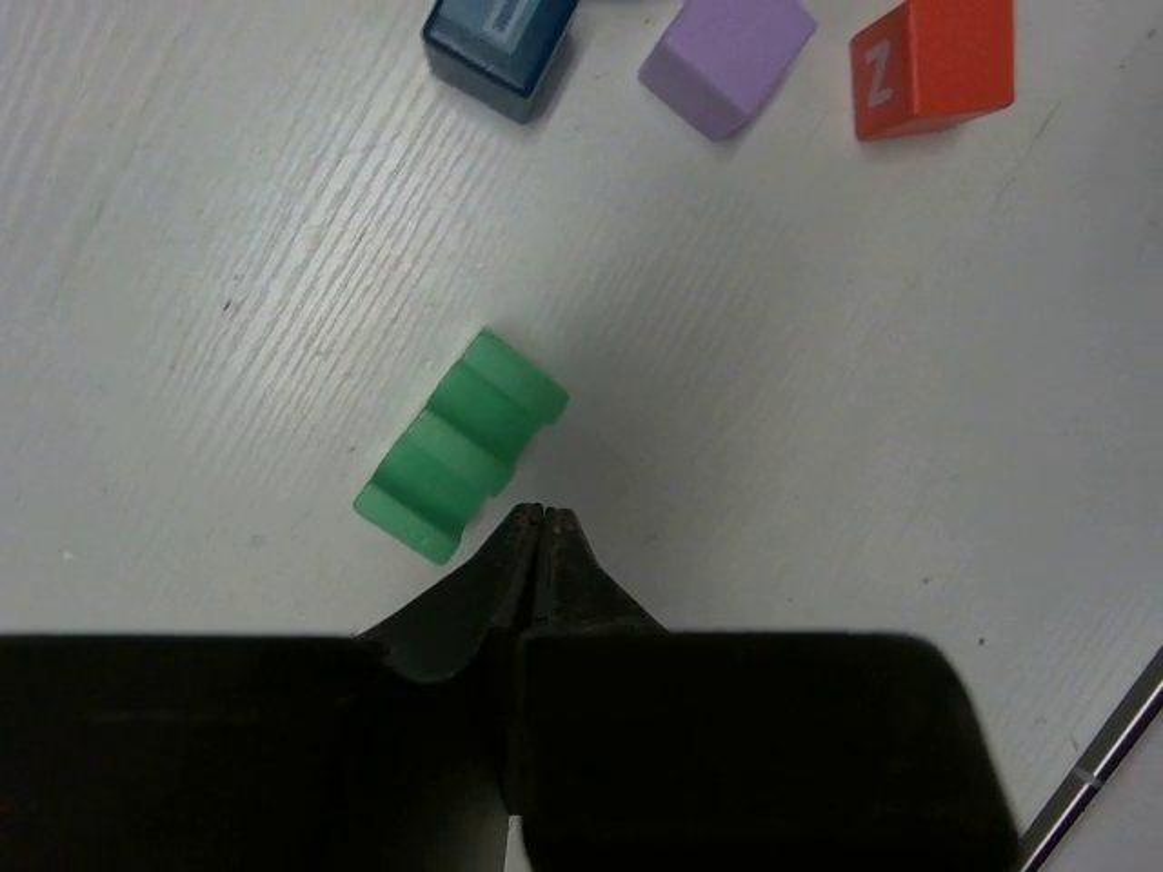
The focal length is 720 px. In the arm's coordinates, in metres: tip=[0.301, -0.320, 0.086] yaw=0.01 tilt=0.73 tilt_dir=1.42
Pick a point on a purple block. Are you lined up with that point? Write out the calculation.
Purple block: at (720, 62)
Where the gripper would land, going straight down: (520, 459)
Offset right in the picture ≈ 0.049 m
Offset up in the picture ≈ 0.106 m
Picture right, in the arm's axes = (cos(yaw), sin(yaw)) = (cos(0.01), sin(0.01)) = (1.000, 0.010)
Picture up, in the arm's axes = (-sin(yaw), cos(yaw)) = (-0.010, 1.000)
Move = offset right × picture right + offset up × picture up = 0.049 × (1.000, 0.010) + 0.106 × (-0.010, 1.000) = (0.048, 0.106) m
New position = tip + move = (0.301, -0.320) + (0.048, 0.106) = (0.349, -0.214) m
Distance to move = √(0.048² + 0.106²) = 0.116 m
Lined up (within 0.02 m)? 0.116 ≥ 0.02, so no
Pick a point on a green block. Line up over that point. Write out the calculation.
Green block: at (458, 455)
Where the gripper would land, going straight down: (520, 459)
Offset right in the picture ≈ -0.019 m
Offset up in the picture ≈ 0.007 m
Picture right, in the arm's axes = (cos(yaw), sin(yaw)) = (cos(0.01), sin(0.01)) = (1.000, 0.010)
Picture up, in the arm's axes = (-sin(yaw), cos(yaw)) = (-0.010, 1.000)
Move = offset right × picture right + offset up × picture up = -0.019 × (1.000, 0.010) + 0.007 × (-0.010, 1.000) = (-0.019, 0.007) m
New position = tip + move = (0.301, -0.320) + (-0.019, 0.007) = (0.282, -0.313) m
Distance to move = √((-0.019)² + 0.007²) = 0.02025 m
Lined up before the move (within 0.02 m)? 0.02025 ≥ 0.02, so no
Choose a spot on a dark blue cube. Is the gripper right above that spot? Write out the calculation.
Dark blue cube: at (495, 49)
Where the gripper would land, going straight down: (520, 459)
Offset right in the picture ≈ -0.007 m
Offset up in the picture ≈ 0.106 m
Picture right, in the arm's axes = (cos(yaw), sin(yaw)) = (cos(0.01), sin(0.01)) = (1.000, 0.010)
Picture up, in the arm's axes = (-sin(yaw), cos(yaw)) = (-0.010, 1.000)
Move = offset right × picture right + offset up × picture up = -0.007 × (1.000, 0.010) + 0.106 × (-0.010, 1.000) = (-0.008, 0.106) m
New position = tip + move = (0.301, -0.320) + (-0.008, 0.106) = (0.293, -0.214) m
Distance to move = √((-0.008)² + 0.106²) = 0.106 m
Lined up (within 0.02 m)? 0.106 ≥ 0.02, so no
